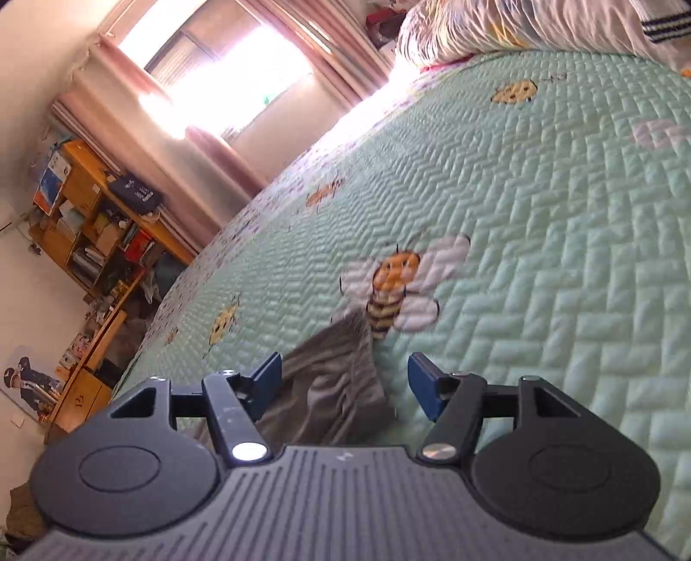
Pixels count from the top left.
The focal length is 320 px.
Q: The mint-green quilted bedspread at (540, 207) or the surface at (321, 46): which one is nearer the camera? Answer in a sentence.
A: In the comparison between the mint-green quilted bedspread at (540, 207) and the surface at (321, 46), the closer to the camera is the mint-green quilted bedspread at (540, 207).
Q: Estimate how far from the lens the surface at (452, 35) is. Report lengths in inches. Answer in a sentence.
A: Measured from the camera, the surface at (452, 35) is 21.2 inches away.
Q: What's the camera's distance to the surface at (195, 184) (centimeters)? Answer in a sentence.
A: The estimated depth of the surface at (195, 184) from the camera is 211.6 centimeters.
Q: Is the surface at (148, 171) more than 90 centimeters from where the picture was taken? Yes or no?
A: Yes
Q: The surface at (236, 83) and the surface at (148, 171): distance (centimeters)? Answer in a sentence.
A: From the surface at (236, 83) to the surface at (148, 171) it is 117.6 centimeters.
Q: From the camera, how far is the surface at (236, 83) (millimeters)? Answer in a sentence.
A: The surface at (236, 83) lies at roughly 2427 millimeters from the camera.
